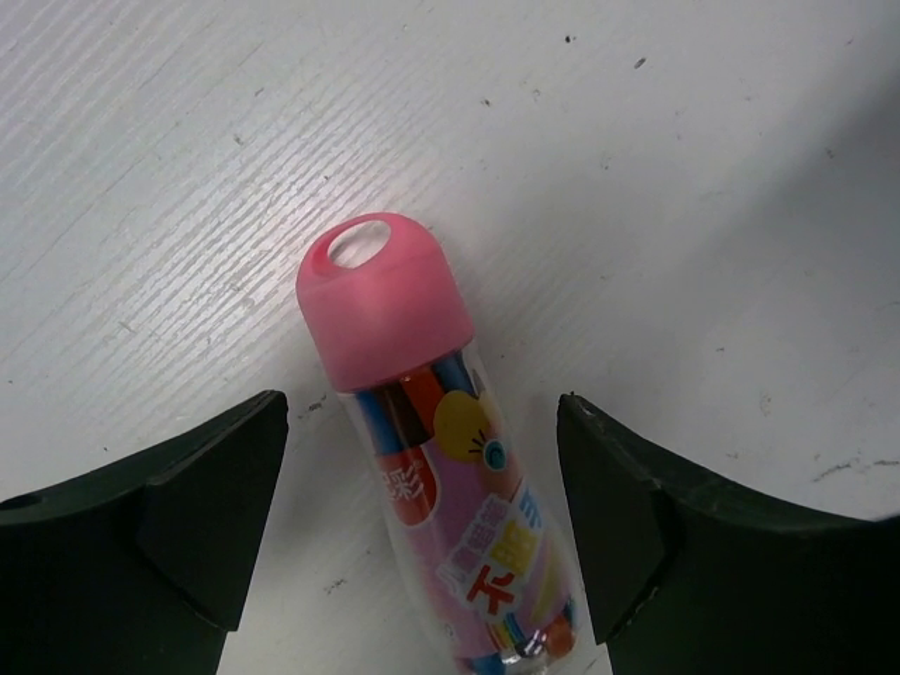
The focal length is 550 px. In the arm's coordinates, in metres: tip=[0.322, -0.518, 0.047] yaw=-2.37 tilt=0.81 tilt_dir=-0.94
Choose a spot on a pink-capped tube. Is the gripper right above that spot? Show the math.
Pink-capped tube: pixel (483, 554)
Going straight down, the gripper lands at: (419, 404)
Offset right in the picture ≈ 0.015 m
Offset up in the picture ≈ -0.037 m
Picture right, in the arm's axes = (cos(yaw), sin(yaw)) = (cos(-2.37), sin(-2.37)) = (-0.717, -0.697)
Picture up, in the arm's axes = (-sin(yaw), cos(yaw)) = (0.697, -0.717)
Move = offset right × picture right + offset up × picture up = 0.015 × (-0.717, -0.697) + (-0.037) × (0.697, -0.717) = (-0.037, 0.016) m
Target = tip + move = (0.322, -0.518) + (-0.037, 0.016) = (0.285, -0.502) m
Distance to move = √((-0.037)² + 0.016²) = 0.040 m
Lined up (within 0.02 m)? 0.040 ≥ 0.02, so no
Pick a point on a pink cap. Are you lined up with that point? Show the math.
Pink cap: pixel (386, 317)
Going straight down, the gripper lands at: (419, 404)
Offset right in the picture ≈ -0.010 m
Offset up in the picture ≈ 0.025 m
Picture right, in the arm's axes = (cos(yaw), sin(yaw)) = (cos(-2.37), sin(-2.37)) = (-0.717, -0.697)
Picture up, in the arm's axes = (-sin(yaw), cos(yaw)) = (0.697, -0.717)
Move = offset right × picture right + offset up × picture up = -0.010 × (-0.717, -0.697) + 0.025 × (0.697, -0.717) = (0.025, -0.011) m
Target = tip + move = (0.322, -0.518) + (0.025, -0.011) = (0.347, -0.529) m
Distance to move = √(0.025² + (-0.011)²) = 0.027 m
Lined up (within 0.02 m)? 0.027 ≥ 0.02, so no
